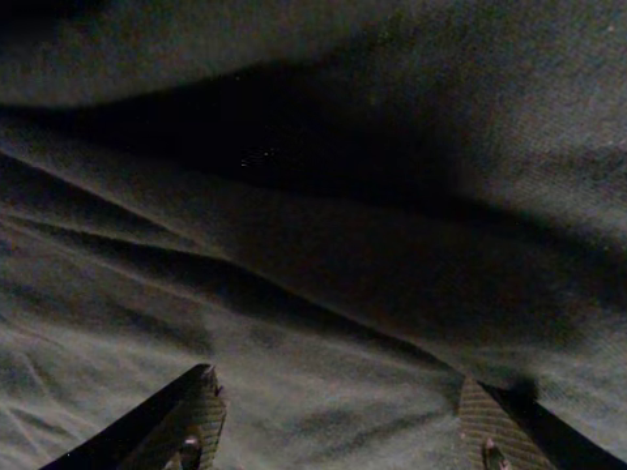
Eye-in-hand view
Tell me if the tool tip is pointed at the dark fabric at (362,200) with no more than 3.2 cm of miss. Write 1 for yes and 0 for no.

0

